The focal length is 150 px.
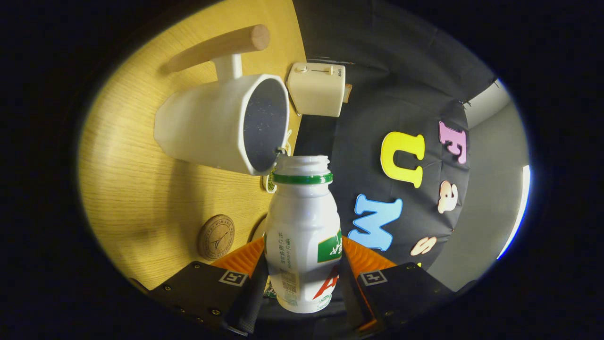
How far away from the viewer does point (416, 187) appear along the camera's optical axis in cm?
68.8

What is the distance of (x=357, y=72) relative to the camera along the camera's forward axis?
0.673 meters

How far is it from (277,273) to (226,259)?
0.040 metres

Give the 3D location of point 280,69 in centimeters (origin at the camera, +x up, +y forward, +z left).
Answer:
(28.8, 27.8, 5.9)

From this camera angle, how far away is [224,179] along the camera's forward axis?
7.66 inches

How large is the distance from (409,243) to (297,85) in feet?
3.452

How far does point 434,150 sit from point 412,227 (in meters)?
0.539

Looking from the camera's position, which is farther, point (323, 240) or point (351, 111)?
point (351, 111)

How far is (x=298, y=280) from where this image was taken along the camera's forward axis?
0.085 meters

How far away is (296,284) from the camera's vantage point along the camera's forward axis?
0.283ft

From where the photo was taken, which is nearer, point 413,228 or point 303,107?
point 303,107

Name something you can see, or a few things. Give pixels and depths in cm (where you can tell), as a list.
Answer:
- round brown coaster [216,237]: 17.0 cm
- wooden handle [222,46]
- white cup [222,124]
- wooden table [137,189]
- cream toaster [317,89]: 33.1 cm
- white plastic bottle [302,227]: 8.3 cm

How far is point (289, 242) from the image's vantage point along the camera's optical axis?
8.4cm

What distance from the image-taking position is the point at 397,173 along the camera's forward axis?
693mm

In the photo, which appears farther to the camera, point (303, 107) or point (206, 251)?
point (303, 107)

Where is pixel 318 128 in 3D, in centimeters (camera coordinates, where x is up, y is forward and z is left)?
(25.9, 70.4, -6.2)

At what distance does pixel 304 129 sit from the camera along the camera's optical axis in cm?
70.8
